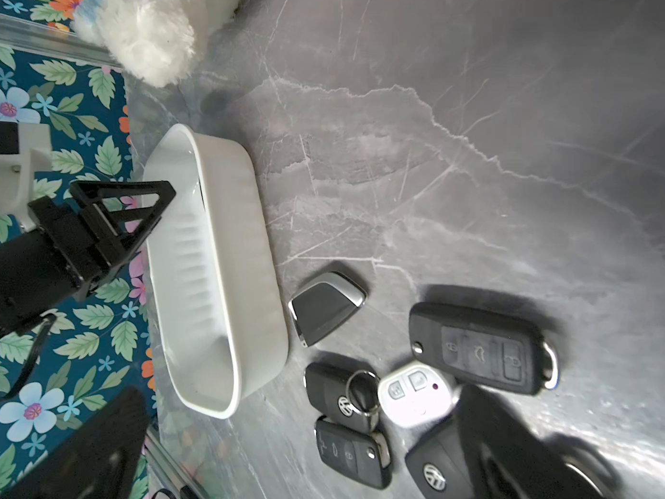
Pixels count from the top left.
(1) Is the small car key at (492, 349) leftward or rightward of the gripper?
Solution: right
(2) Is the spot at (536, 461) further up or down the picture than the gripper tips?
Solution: down
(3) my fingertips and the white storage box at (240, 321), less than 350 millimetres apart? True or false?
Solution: true
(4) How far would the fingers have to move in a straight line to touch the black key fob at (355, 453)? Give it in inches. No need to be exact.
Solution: about 7 inches
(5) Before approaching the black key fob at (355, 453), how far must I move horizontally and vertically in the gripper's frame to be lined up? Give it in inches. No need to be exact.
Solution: 2 inches right, then 6 inches down
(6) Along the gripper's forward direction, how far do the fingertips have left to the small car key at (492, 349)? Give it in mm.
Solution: about 52 millimetres
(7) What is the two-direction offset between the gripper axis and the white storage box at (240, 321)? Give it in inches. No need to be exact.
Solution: 1 inch to the left, 4 inches down
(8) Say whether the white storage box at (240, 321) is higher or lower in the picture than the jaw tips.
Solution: higher
